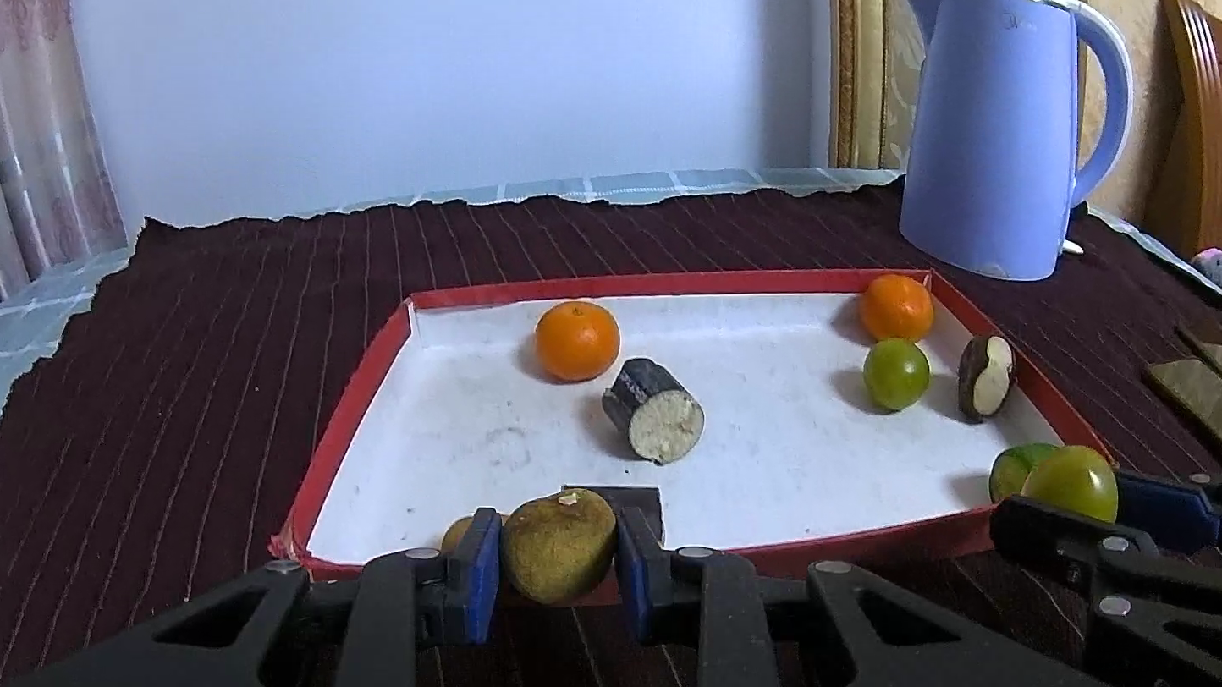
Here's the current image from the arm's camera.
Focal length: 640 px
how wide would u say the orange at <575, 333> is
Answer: 41 mm
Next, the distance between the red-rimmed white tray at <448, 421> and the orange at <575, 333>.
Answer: 73 mm
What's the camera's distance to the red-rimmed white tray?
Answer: 296 mm
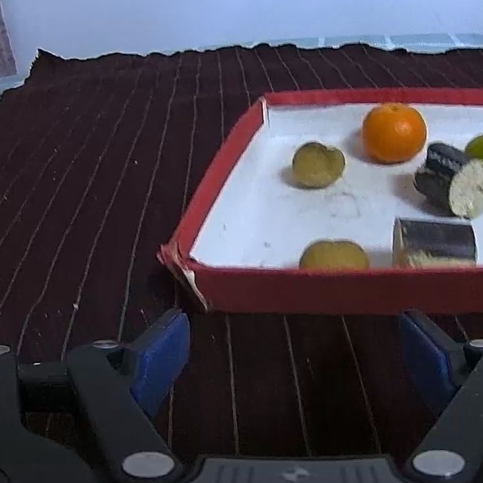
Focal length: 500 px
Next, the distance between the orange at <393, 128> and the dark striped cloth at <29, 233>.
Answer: 238 mm
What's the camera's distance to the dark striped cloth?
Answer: 280 mm
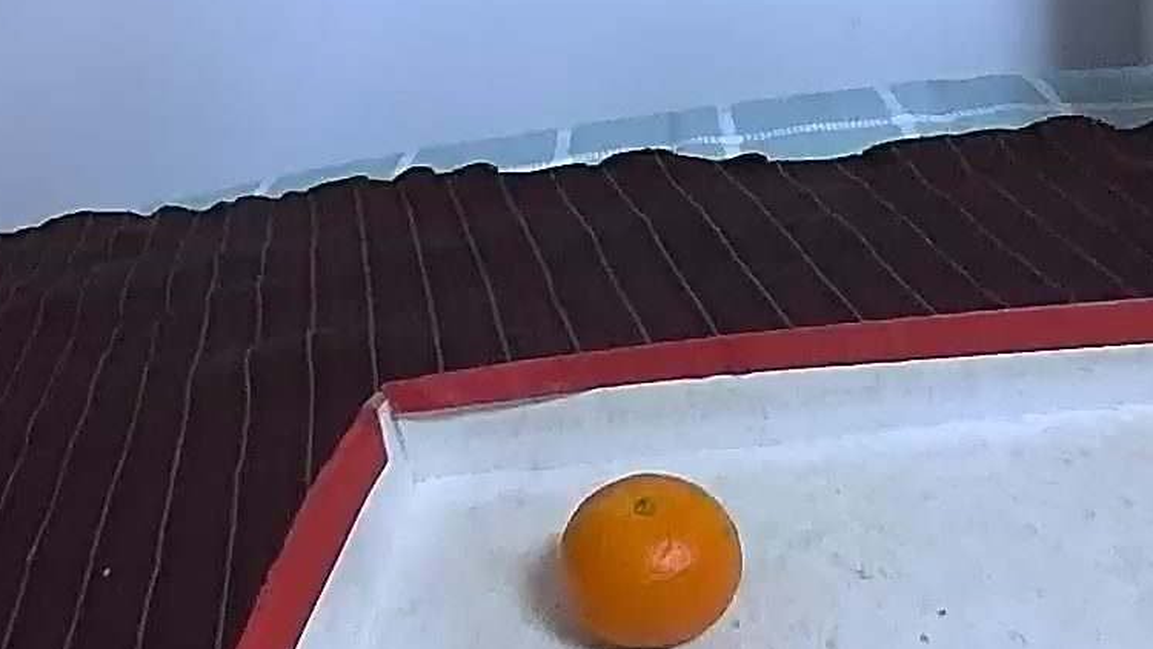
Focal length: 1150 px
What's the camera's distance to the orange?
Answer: 254 mm
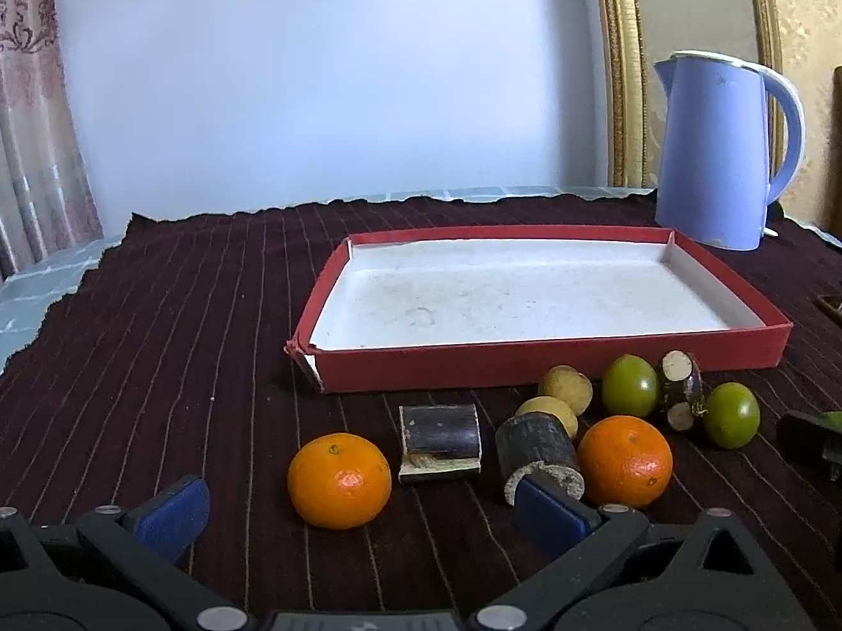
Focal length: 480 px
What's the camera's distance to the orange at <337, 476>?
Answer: 176 mm
